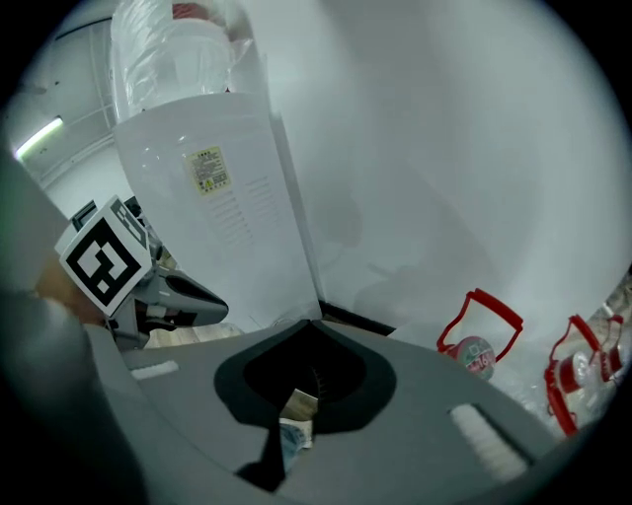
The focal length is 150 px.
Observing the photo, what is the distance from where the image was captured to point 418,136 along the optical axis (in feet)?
0.537

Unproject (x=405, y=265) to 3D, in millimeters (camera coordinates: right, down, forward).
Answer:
(207, 36, 317)

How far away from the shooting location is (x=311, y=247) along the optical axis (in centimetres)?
46.1

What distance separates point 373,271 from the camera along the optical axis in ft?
1.275

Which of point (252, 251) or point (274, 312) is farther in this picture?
point (274, 312)

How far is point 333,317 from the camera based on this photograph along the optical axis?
681mm

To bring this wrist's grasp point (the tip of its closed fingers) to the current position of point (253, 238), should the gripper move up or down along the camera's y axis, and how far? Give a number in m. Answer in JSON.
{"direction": "up", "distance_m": 0.078}

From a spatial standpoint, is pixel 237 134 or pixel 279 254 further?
pixel 279 254

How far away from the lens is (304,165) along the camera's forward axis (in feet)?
0.984

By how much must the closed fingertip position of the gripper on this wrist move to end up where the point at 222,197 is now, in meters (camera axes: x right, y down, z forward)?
(-0.150, -0.142, 0.113)

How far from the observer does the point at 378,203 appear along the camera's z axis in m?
0.268

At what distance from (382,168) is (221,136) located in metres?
0.272

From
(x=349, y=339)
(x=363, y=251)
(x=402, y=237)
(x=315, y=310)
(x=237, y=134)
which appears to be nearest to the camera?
(x=349, y=339)

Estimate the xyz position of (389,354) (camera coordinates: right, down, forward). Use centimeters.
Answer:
(3.6, 5.1, 6.0)

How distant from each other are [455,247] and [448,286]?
0.111 m

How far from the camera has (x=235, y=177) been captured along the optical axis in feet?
0.738

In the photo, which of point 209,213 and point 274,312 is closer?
point 209,213

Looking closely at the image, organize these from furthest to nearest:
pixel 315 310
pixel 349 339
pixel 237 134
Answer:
pixel 315 310
pixel 237 134
pixel 349 339

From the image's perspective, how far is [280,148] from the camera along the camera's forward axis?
284 millimetres

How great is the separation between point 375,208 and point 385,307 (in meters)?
0.340

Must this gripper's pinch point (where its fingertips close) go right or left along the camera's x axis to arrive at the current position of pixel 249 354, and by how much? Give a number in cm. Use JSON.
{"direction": "left", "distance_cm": 2.5}

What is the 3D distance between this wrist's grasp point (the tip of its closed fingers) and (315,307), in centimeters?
52.9

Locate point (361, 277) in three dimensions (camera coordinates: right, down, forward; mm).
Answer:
(135, 81, 430)

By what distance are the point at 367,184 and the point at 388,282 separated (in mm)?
265

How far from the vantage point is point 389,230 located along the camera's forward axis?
289 mm

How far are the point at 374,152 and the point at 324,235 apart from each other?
0.238m

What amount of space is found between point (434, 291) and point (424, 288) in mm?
26
